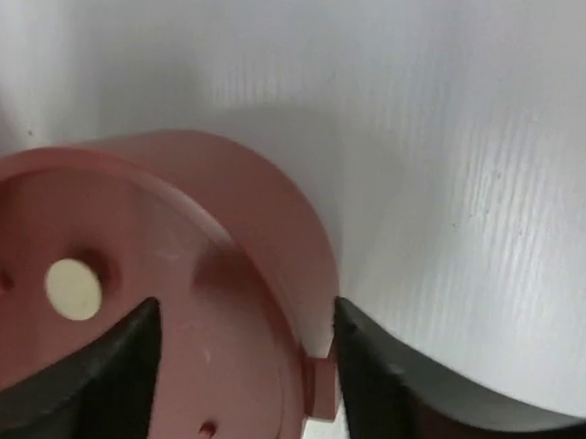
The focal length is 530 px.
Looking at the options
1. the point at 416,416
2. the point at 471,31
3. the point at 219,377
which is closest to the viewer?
the point at 416,416

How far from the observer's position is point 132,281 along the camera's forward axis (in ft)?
0.533

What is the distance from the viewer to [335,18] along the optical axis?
8.55 inches

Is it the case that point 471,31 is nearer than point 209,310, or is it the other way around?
point 209,310

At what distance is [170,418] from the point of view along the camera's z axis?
174mm

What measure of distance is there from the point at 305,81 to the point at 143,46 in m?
0.077

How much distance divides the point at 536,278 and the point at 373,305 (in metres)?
0.068

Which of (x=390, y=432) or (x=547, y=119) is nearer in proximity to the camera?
(x=390, y=432)

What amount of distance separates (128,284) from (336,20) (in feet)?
0.438

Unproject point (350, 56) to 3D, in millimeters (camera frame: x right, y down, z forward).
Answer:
(23, -66, 219)

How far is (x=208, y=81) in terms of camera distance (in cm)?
23.6

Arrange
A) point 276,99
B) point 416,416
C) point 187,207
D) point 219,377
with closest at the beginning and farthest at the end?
point 416,416 → point 187,207 → point 219,377 → point 276,99

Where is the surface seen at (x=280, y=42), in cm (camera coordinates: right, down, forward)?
(-0.6, -7.4, 22.4)

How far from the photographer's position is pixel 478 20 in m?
0.206

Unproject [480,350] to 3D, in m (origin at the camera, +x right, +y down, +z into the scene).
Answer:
(0.082, 0.058, 0.237)

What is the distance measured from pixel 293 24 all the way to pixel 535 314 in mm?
157

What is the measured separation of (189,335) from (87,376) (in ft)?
0.252

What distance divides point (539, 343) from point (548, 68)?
112 millimetres

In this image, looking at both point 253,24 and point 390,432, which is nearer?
point 390,432

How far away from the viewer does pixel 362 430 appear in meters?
0.113

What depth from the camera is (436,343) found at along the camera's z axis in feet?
0.790

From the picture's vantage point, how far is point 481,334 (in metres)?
0.235

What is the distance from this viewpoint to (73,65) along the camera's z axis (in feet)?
0.817
